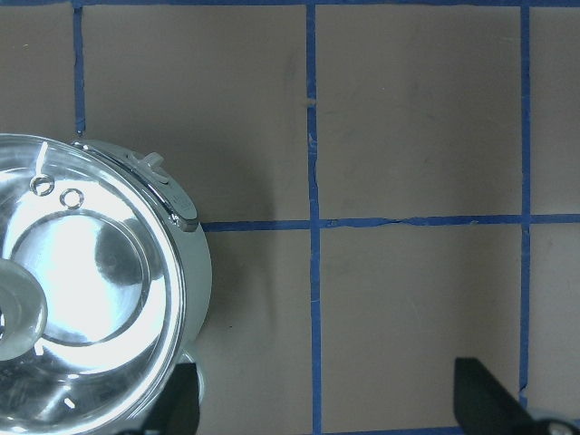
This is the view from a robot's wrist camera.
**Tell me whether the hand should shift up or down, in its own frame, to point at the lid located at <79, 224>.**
up

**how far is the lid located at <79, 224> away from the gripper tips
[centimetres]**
32.8

